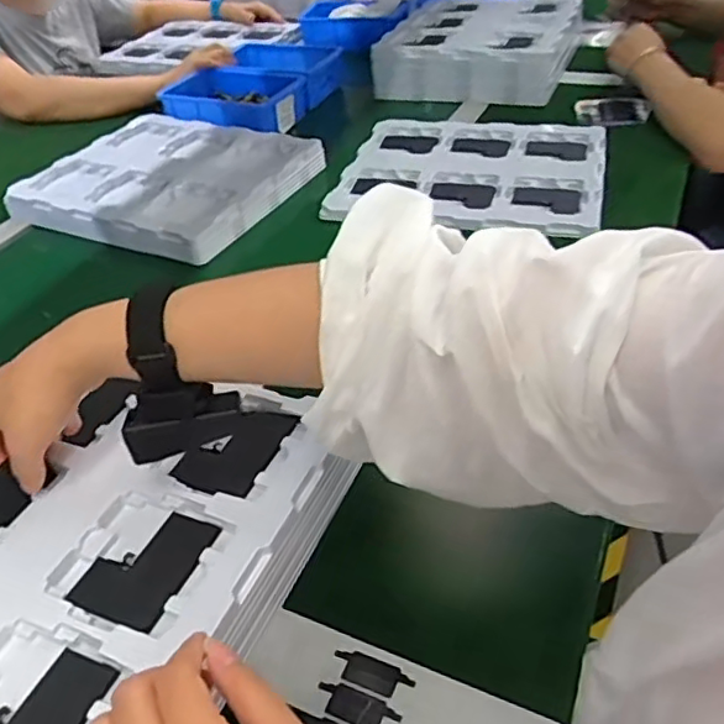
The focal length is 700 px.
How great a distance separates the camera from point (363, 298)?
1.141ft

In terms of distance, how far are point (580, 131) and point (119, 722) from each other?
884 millimetres

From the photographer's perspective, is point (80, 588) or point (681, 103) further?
point (681, 103)

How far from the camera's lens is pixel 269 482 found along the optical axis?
46.4 cm

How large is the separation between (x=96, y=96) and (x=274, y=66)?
0.292 metres

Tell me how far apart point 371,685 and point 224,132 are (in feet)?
2.694

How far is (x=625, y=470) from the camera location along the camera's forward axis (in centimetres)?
33.6

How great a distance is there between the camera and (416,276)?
0.349m

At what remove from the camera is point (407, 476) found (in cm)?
36.6

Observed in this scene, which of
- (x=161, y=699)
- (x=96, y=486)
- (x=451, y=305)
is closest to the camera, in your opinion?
(x=161, y=699)

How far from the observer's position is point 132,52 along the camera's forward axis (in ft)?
4.604

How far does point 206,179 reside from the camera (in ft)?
2.865

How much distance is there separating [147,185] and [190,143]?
0.119 m

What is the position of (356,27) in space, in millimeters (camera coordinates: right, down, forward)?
(-10, -628, 1309)

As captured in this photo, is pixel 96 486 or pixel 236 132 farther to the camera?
pixel 236 132

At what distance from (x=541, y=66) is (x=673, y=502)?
0.848 m

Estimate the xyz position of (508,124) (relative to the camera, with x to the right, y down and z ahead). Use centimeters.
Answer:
(20.2, -32.8, 95.9)

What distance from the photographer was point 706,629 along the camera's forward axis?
289mm

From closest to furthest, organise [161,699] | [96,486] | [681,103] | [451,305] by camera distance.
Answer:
[161,699], [451,305], [96,486], [681,103]

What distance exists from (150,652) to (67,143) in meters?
0.907

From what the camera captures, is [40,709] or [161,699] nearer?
[161,699]

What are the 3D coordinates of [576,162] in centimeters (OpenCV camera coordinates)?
(26.7, -24.9, 86.8)

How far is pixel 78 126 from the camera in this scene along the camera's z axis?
110.8cm
